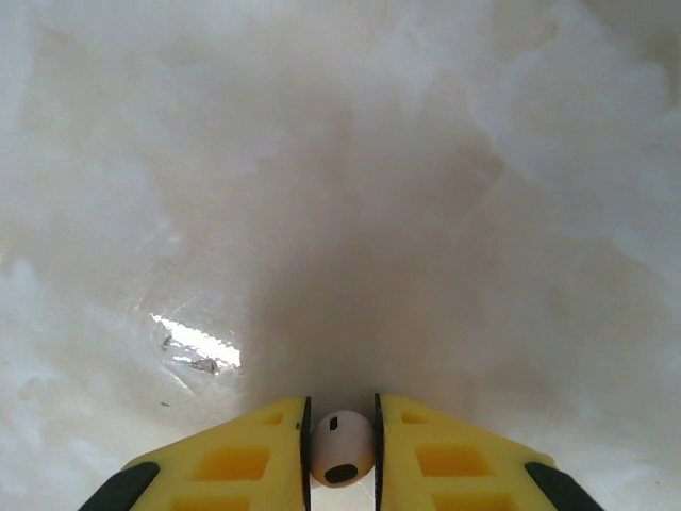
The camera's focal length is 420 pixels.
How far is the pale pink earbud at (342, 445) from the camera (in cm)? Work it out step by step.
Physical size ≈ 1.5 cm
Edges: (342, 410), (342, 485)
Apparent size = 485 - 410 = 75 px
Distance = focal length · physical size / apparent size = 420 · 1.5 / 75 = 8.4 cm
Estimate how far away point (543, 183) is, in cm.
8.2
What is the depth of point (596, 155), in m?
0.081
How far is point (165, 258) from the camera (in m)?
0.088
